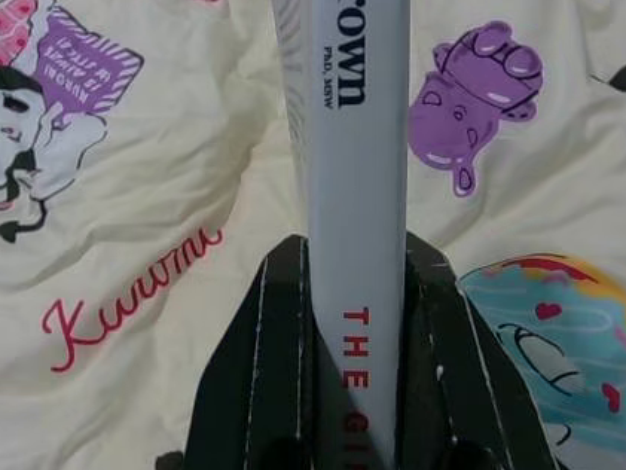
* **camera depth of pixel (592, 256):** 35cm
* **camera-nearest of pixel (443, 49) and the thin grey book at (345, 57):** the thin grey book at (345, 57)
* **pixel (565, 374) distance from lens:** 32cm
